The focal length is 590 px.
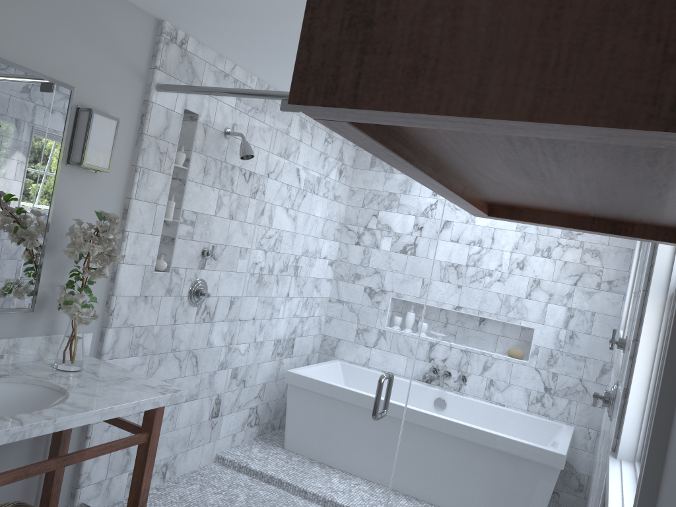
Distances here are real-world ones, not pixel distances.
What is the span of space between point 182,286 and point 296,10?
364 cm

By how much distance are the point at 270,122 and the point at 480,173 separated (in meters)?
6.39

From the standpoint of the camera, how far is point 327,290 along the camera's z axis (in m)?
6.62

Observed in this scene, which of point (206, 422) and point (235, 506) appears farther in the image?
point (206, 422)

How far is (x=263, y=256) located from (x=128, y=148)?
3.28m

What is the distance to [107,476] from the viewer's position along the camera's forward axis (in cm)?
500

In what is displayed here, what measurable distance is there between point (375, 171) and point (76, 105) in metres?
5.07

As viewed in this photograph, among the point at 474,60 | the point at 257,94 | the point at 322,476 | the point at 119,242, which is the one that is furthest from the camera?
the point at 322,476

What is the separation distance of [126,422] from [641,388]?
2.01 m

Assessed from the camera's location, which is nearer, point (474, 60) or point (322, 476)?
point (474, 60)

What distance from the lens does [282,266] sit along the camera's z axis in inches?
244

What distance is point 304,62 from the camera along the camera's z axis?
1.39 ft

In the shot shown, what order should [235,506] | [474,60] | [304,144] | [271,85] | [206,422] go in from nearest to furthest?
[474,60] → [271,85] → [235,506] → [206,422] → [304,144]

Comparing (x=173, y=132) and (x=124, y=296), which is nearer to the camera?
(x=124, y=296)

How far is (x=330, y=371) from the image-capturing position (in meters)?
5.98

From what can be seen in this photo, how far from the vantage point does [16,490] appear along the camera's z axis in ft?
8.58

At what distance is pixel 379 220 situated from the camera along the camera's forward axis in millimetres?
6979

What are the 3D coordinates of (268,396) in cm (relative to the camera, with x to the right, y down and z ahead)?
(-68, 139, 569)

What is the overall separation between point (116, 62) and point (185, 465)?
144 inches

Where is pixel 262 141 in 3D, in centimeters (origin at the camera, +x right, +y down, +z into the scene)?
(-86, -128, 668)

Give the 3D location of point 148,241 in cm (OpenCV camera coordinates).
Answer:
(-186, -12, 575)

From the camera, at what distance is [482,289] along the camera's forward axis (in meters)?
6.34

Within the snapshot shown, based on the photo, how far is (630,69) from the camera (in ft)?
1.09
